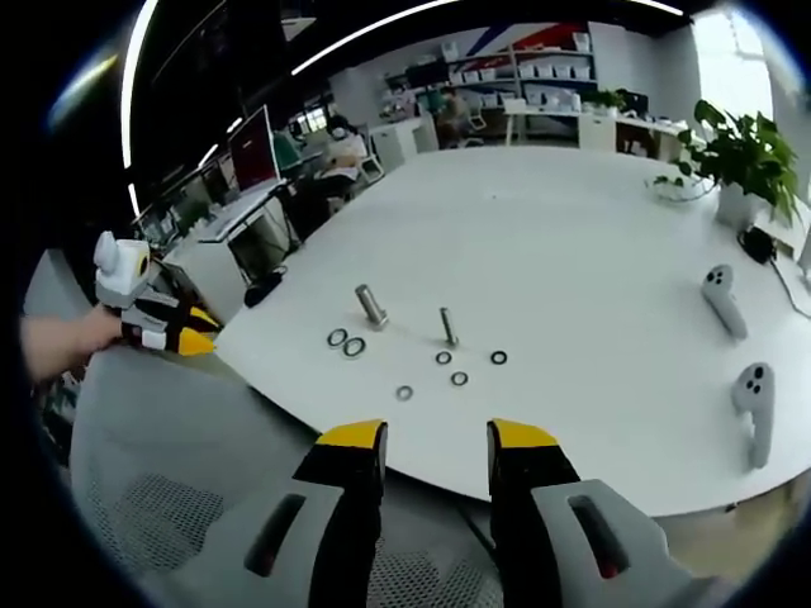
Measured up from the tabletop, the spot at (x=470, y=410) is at 0.0 centimeters.
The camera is 25.6 centimeters above the tabletop.
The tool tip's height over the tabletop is 12.9 centimeters.
